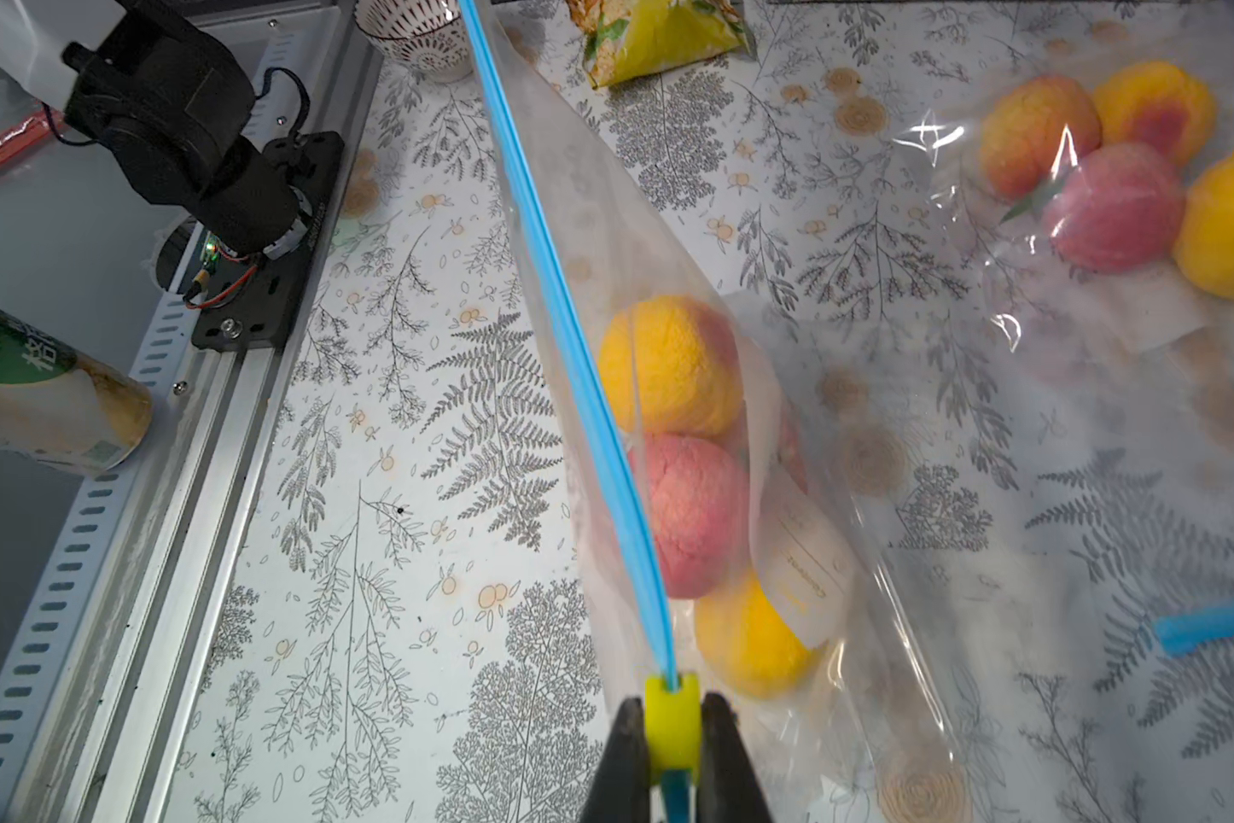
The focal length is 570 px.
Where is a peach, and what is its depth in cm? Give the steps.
Location: (1048, 111)
Edge pixels: (1009, 93), (1056, 164)
Size in pixels = √((1056 − 1009)² + (164 − 93)²) = 85 px
Actual size ≈ 5.1 cm
Distance = focal length × actual size / size in pixels = 570 × 5.1 / 85 = 34.2 cm
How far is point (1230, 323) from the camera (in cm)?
33.0
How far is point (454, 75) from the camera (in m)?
0.510
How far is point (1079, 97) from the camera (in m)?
0.338
